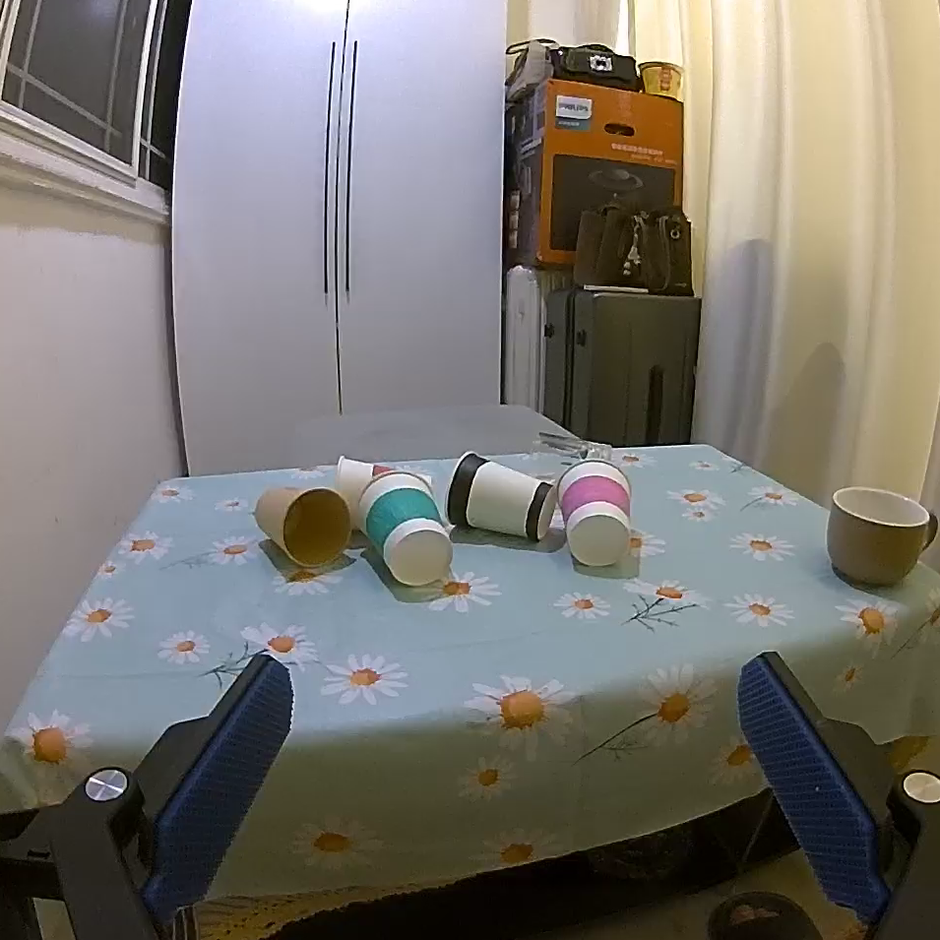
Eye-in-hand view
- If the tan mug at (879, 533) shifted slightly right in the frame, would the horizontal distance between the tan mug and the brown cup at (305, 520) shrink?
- No
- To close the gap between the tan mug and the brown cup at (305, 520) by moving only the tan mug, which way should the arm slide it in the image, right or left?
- Left
